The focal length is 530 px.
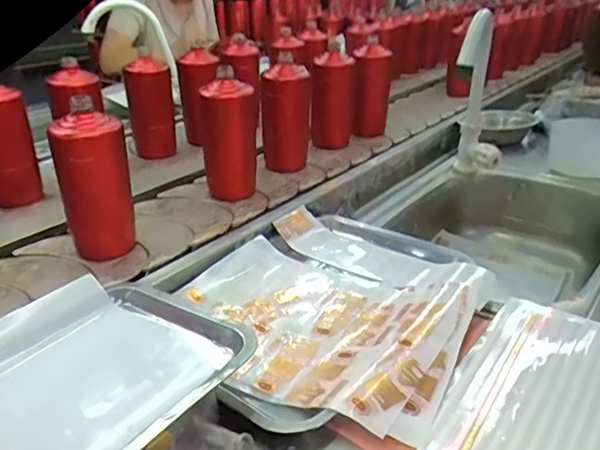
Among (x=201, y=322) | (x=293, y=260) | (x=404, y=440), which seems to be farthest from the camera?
(x=293, y=260)

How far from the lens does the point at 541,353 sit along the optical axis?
19.97 inches

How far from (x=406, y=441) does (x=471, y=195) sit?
666mm

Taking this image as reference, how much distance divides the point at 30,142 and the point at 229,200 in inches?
11.91

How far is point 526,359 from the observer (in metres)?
0.506

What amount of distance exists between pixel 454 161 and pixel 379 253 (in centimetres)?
37.4

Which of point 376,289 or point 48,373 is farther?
point 376,289

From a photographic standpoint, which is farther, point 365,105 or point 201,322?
point 365,105

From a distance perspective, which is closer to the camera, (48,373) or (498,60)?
(48,373)

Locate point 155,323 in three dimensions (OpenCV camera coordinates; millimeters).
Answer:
(-137, 93, 506)

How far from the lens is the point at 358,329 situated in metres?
0.556

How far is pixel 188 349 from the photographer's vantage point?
0.466 metres

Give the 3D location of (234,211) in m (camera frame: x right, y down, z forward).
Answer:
(-0.096, -0.019, 0.780)

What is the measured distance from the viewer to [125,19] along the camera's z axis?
5.237 ft

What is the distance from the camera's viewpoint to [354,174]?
0.880 metres

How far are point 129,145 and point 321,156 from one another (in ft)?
1.235

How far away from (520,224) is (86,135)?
2.641ft

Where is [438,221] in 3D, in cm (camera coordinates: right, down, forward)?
(24.7, -0.7, 95.0)

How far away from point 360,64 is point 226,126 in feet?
1.207

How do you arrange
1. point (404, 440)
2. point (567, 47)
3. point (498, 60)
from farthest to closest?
1. point (567, 47)
2. point (498, 60)
3. point (404, 440)

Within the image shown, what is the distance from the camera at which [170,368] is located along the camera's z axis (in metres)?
0.448

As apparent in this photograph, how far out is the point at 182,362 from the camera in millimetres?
452

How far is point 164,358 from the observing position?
46.0 centimetres
